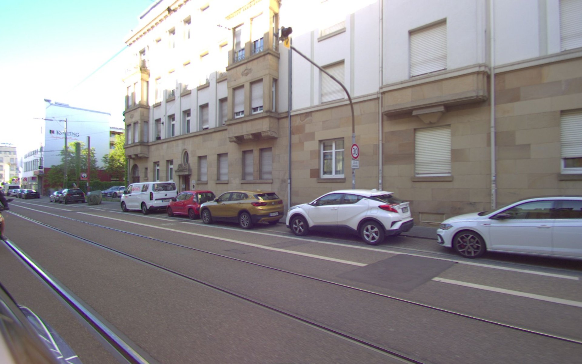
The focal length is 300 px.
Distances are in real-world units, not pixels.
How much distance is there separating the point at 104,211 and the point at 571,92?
83.0ft

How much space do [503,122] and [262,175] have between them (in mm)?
11570

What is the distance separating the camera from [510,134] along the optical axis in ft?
31.6

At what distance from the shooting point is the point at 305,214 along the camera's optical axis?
10.1 metres

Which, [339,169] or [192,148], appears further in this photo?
[192,148]

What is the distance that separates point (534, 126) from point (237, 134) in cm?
1342

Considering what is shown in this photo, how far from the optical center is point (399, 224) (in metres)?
8.41

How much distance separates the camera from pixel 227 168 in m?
19.8

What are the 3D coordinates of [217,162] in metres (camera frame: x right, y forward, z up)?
(-4.66, 20.28, 1.22)

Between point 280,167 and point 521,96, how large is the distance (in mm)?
10455

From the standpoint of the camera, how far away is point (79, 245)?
8.09 m

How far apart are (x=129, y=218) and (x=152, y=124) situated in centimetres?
1278

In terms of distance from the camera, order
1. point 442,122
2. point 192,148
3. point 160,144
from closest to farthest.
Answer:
point 442,122, point 192,148, point 160,144

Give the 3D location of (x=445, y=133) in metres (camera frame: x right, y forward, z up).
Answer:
(5.84, 11.11, 1.70)

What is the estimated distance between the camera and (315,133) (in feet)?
48.5

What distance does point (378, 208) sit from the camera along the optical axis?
8598 mm

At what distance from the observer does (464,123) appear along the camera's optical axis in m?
10.5

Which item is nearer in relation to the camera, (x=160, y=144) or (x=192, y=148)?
(x=192, y=148)

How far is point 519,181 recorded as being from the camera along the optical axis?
31.1ft

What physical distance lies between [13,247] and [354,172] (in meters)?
10.6

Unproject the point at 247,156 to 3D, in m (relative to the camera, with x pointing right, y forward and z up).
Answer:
(-2.38, 18.52, 1.45)

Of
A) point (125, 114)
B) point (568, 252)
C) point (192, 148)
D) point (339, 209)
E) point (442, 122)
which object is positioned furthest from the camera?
point (125, 114)
